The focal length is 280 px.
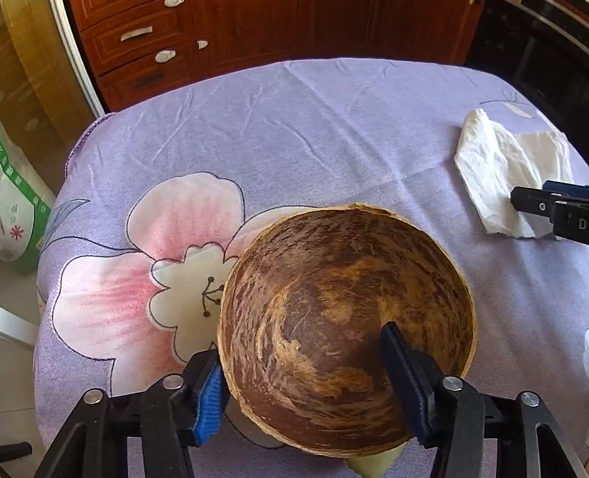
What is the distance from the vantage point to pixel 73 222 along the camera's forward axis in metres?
0.142

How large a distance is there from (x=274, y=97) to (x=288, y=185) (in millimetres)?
110

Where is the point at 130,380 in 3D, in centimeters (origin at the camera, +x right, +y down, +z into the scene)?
(-8.4, 6.8, 11.2)

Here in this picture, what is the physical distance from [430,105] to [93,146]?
317 millimetres

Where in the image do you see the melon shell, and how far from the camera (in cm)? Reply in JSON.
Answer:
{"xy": [347, 327], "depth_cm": 12.3}

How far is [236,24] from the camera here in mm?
850

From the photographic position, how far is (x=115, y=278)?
0.135 m

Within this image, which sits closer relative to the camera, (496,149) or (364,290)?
(364,290)

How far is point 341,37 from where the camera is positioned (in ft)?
3.381

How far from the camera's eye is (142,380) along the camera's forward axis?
114 millimetres

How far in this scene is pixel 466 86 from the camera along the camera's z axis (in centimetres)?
27.4

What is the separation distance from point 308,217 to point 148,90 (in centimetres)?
117.8

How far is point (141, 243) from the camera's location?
15.0cm

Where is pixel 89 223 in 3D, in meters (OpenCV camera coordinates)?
(-0.131, -0.012, 0.147)

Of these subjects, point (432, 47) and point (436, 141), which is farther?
point (432, 47)

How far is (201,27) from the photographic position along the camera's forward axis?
808mm

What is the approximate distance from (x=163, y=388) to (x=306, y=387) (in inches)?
2.36

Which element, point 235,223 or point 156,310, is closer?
point 156,310

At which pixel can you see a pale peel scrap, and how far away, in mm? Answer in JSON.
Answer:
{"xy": [373, 468], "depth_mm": 80}
